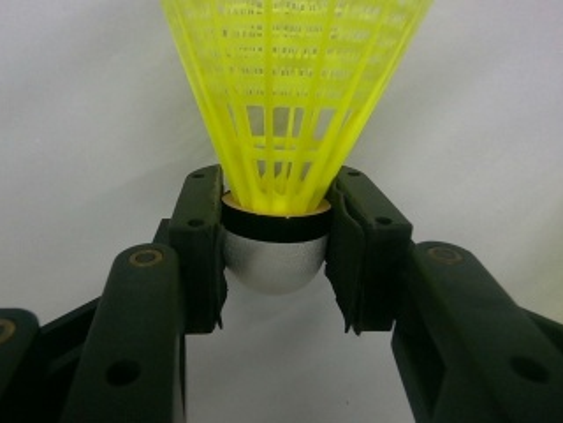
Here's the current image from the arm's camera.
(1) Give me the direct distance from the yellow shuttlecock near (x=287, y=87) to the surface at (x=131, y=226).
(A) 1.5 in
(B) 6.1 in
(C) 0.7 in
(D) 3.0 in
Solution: D
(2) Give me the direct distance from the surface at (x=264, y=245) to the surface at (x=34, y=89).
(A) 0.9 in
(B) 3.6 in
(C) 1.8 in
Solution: B
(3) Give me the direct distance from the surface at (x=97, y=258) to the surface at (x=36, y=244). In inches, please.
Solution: 0.8 in.
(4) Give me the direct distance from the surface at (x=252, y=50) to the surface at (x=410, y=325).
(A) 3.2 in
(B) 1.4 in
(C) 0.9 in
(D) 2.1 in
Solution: D
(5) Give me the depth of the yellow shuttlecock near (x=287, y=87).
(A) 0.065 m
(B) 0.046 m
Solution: A
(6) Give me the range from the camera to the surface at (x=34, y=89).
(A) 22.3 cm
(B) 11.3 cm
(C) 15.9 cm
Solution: B
